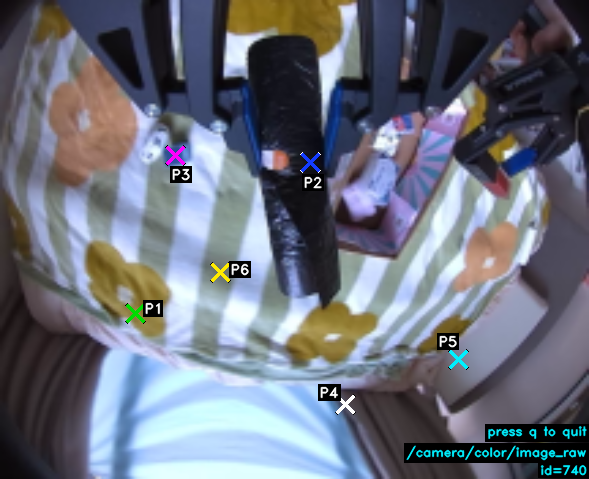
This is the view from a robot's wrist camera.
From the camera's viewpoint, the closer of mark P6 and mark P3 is mark P3.
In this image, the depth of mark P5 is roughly 68.3 cm.
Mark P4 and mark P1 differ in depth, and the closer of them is mark P1.
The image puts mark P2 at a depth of 10.3 cm.
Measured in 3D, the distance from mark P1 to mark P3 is 39.9 cm.
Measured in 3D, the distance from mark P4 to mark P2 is 101.1 cm.
